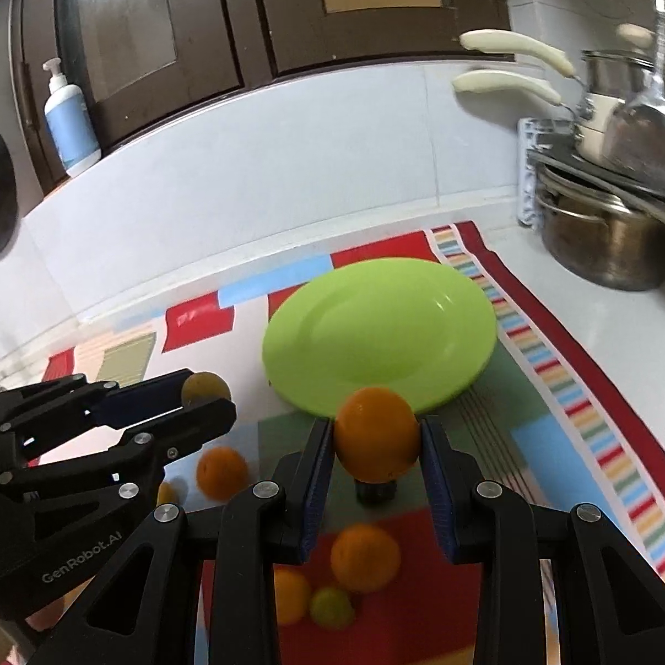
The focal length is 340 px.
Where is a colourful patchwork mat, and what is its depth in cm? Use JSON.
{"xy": [581, 396], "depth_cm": 23.4}
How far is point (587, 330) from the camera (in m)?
0.286
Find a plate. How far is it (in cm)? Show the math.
Pixel: (380, 333)
Opposite edges: (262, 343), (497, 331)
Size in pixels = √((497 − 262)² + (343 − 331)²) = 235 px
Physical size ≈ 21.6 cm
Depth = focal length × physical size ÷ size in pixels = 340 × 21.6 ÷ 235 = 31.3 cm
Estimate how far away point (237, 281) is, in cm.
41.1
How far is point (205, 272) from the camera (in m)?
0.401
